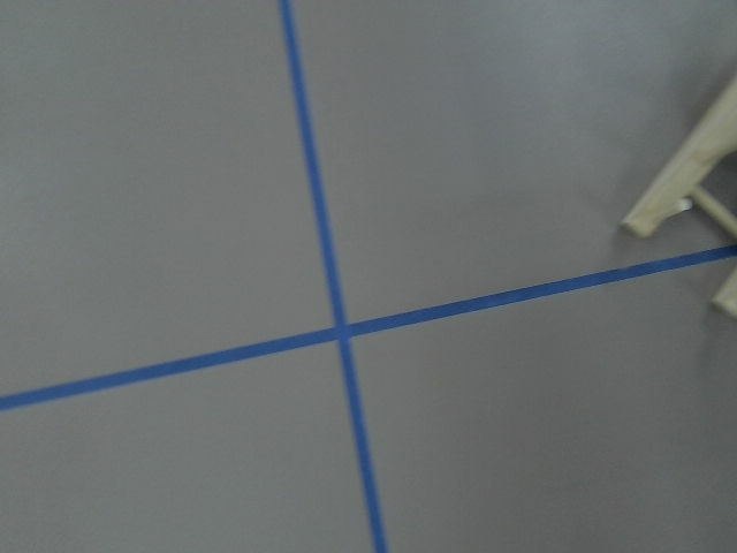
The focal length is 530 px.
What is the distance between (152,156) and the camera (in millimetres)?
420

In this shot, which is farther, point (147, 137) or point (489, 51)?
point (489, 51)

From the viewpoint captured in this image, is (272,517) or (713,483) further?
(713,483)

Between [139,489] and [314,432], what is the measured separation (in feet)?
0.437

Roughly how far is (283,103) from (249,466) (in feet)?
0.936

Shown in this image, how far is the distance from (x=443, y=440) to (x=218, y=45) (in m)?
0.364

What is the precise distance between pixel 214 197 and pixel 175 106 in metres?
0.080

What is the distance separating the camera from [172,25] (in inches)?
17.01

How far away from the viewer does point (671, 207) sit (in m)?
0.437

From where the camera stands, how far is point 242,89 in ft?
1.416

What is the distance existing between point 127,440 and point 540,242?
35.6 cm

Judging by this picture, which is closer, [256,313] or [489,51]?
[256,313]

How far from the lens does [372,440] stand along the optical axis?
1.347 ft

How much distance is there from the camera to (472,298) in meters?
0.430

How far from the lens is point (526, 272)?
436 millimetres

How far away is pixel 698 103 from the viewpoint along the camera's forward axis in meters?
0.468

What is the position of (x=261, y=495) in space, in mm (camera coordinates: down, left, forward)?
(162, 79, 399)

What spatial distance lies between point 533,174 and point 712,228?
0.163 m

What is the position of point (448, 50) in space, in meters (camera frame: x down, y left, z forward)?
(-0.193, -0.068, 0.452)

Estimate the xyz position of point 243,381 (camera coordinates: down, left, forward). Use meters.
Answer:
(0.079, 0.095, 0.407)

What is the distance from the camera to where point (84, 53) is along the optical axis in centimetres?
42.4
